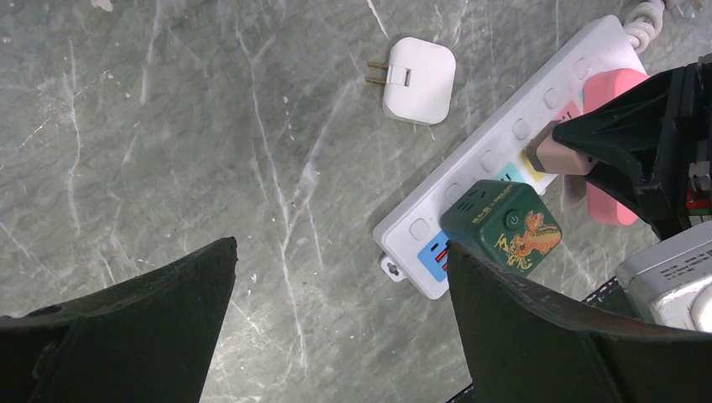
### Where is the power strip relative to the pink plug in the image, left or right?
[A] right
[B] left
[B]

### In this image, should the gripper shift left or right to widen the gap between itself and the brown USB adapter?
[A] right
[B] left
[B]

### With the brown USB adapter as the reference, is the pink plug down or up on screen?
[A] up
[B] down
[A]

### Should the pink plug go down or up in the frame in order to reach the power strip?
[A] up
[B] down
[B]

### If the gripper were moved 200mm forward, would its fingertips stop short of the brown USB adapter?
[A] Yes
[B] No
[B]

